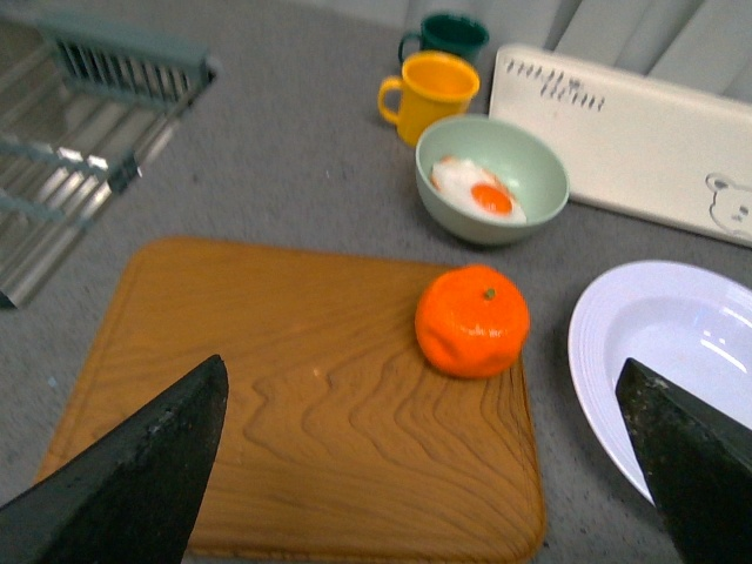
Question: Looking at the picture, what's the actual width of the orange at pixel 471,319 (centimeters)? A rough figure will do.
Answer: The width across the orange at pixel 471,319 works out to 8 centimeters.

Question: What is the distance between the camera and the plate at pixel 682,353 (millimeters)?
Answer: The plate at pixel 682,353 sits 378 millimeters from the camera.

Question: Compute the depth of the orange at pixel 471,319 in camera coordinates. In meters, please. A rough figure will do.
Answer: From the lens, the orange at pixel 471,319 is about 0.29 meters away.

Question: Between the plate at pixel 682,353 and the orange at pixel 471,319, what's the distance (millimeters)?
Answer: Between the plate at pixel 682,353 and the orange at pixel 471,319, the distance is 210 millimeters.

